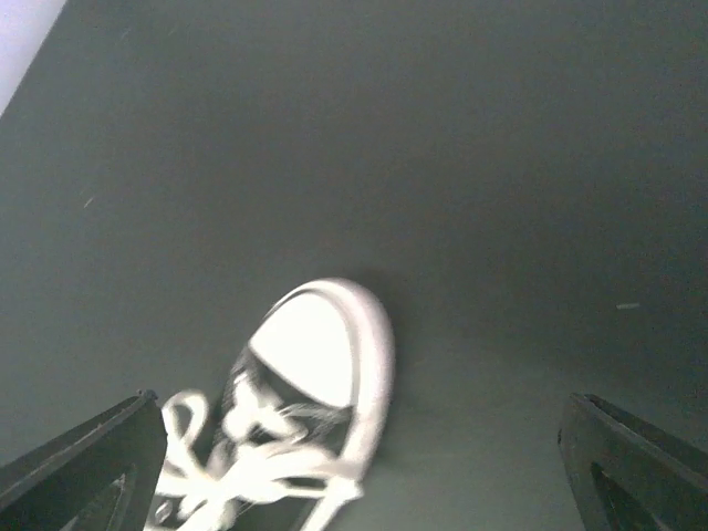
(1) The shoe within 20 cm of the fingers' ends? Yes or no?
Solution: yes
